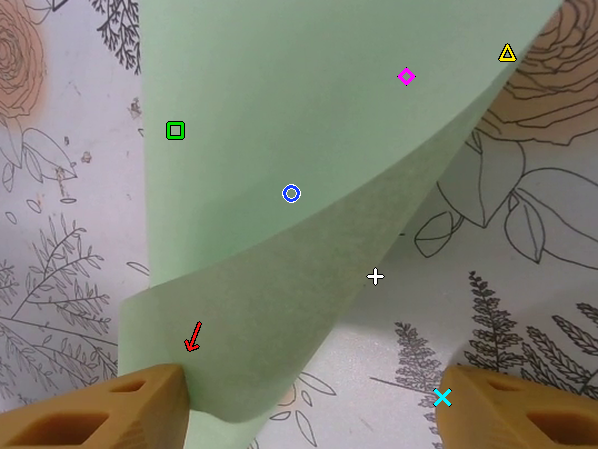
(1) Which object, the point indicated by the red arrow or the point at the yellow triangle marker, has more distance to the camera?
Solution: The point indicated by the red arrow.
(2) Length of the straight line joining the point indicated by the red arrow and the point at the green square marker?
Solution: About 5.0 cm.
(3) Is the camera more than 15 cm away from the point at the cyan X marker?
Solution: No.
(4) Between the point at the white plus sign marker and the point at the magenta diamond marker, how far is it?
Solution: About 4.1 cm.
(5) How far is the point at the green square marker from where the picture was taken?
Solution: About 10.4 cm.
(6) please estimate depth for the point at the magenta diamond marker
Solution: About 7.4 cm.
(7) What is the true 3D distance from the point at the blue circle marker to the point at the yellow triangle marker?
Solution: About 4.6 cm.
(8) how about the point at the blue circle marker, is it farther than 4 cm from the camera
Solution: Yes.
